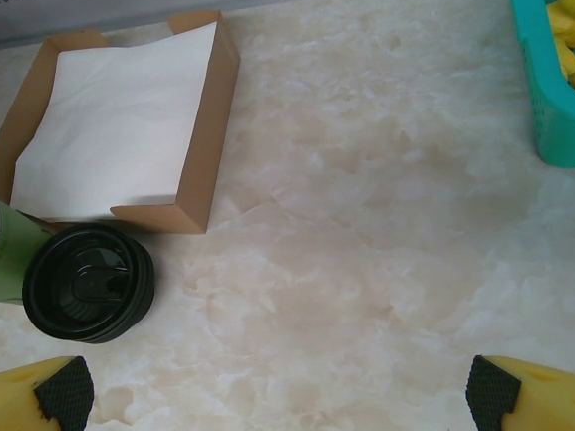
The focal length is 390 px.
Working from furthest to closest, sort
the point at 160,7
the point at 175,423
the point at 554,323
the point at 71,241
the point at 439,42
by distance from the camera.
the point at 160,7 → the point at 439,42 → the point at 71,241 → the point at 175,423 → the point at 554,323

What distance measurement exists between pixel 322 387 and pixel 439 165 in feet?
0.634

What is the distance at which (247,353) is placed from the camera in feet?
0.941

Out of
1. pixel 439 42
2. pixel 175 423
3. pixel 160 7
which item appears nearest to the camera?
pixel 175 423

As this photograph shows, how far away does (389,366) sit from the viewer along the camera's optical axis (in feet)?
0.861

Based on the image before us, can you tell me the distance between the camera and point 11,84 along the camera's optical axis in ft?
1.638

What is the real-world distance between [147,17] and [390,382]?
51.7cm

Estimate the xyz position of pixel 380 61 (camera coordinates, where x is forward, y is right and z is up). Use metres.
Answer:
(0.377, 0.088, 0.146)

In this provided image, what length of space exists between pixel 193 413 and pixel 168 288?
101 millimetres

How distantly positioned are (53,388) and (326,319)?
0.225 m

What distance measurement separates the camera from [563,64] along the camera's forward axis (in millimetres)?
285

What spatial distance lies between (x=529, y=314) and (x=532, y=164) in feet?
0.378

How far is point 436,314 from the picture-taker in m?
0.270

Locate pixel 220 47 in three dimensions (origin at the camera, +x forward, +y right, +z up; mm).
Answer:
(371, -63, 158)

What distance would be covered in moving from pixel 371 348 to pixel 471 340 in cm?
6.6

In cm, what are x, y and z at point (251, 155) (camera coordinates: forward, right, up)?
(36.3, -3.3, 5.5)

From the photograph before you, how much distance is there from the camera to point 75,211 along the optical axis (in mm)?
342

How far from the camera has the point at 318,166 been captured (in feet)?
1.124

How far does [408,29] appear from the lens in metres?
0.387

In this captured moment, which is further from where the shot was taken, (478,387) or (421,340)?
(421,340)

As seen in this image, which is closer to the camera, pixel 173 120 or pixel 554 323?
pixel 554 323

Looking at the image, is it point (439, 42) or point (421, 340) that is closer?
point (421, 340)

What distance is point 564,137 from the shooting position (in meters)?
0.249
